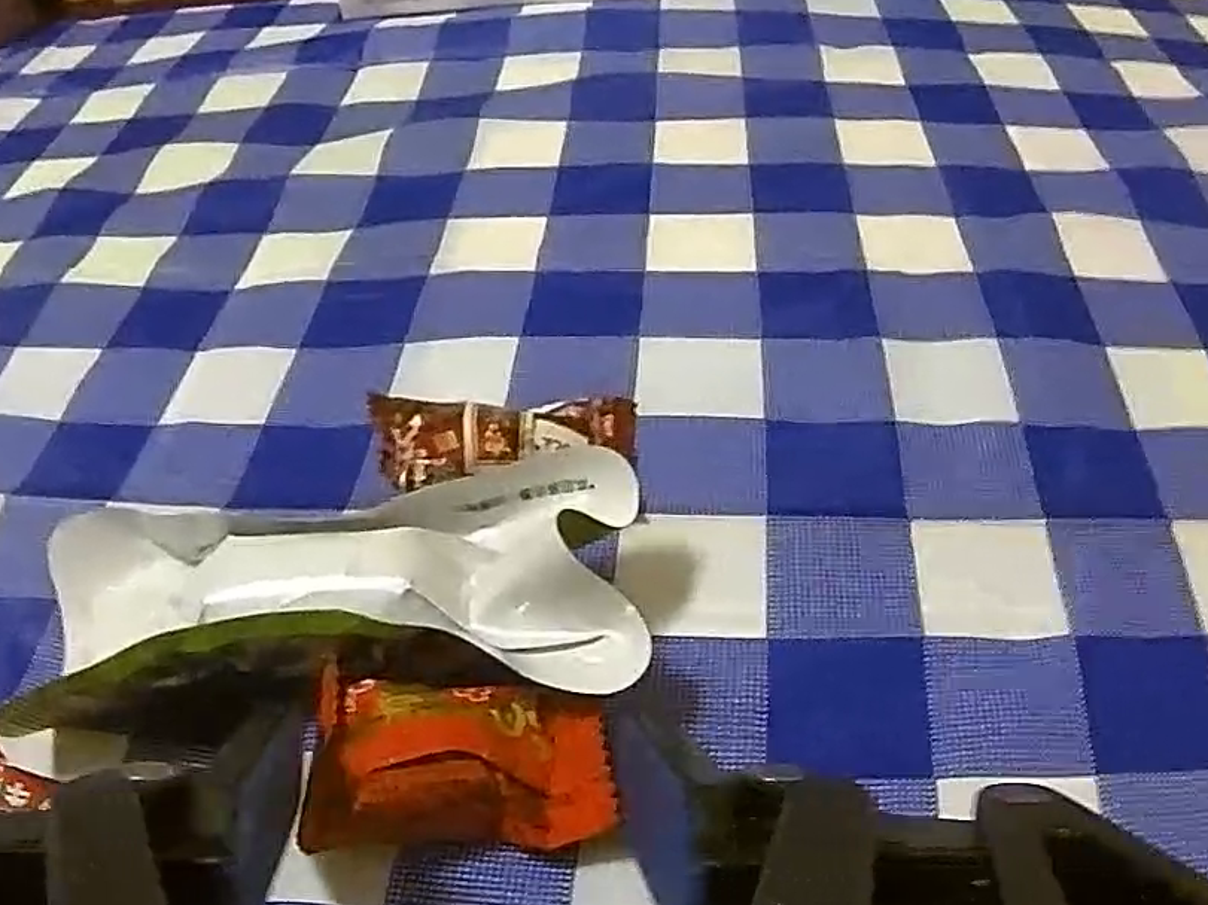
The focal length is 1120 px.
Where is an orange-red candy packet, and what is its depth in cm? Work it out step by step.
Pixel: (458, 761)
Edge pixels: (457, 844), (468, 686)
Size in the image = sqrt((468 - 457)^2 + (844 - 686)^2) = 158 px
Actual size: about 2.4 cm
Distance from the camera = focal length * actual size / size in the image = 1120 * 2.4 / 158 = 17.0 cm
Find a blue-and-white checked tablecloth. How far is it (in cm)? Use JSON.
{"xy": [904, 262], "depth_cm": 25.6}
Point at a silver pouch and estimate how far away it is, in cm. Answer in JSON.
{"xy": [368, 582], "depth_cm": 17.7}
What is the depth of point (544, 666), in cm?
16.6
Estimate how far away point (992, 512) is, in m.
0.195
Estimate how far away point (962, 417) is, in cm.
21.4
